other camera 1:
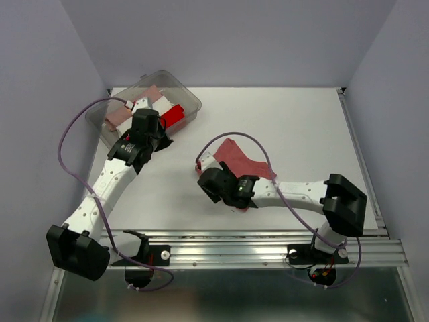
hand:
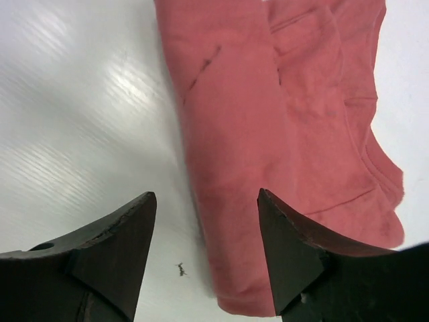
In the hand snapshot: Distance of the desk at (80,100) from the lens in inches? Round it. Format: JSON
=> {"answer_in": 8}
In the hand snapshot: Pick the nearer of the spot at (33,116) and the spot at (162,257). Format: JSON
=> {"answer": "spot at (33,116)"}
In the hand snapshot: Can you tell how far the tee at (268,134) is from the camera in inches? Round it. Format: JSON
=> {"answer_in": 8}
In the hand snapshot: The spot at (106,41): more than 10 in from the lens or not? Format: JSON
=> {"answer": false}
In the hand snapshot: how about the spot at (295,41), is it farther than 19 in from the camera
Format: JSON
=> {"answer": false}
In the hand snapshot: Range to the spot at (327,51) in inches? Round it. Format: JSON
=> {"answer_in": 9}
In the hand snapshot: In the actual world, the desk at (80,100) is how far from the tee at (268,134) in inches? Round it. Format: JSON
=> {"answer_in": 6}
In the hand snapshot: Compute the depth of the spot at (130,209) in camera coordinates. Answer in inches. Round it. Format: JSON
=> {"answer_in": 5}
